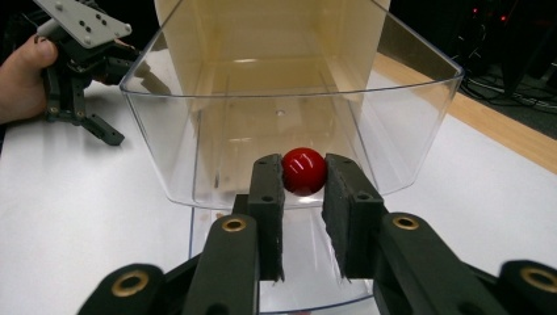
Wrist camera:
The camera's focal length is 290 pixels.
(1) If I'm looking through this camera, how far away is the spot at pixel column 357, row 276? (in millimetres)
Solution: 80 mm.
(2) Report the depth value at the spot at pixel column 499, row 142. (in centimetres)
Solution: 36.0 cm.
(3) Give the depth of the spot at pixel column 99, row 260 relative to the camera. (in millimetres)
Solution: 228 mm.
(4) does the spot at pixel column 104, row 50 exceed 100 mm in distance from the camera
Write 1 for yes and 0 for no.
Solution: 1
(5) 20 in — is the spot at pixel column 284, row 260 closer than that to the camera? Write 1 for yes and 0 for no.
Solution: 1
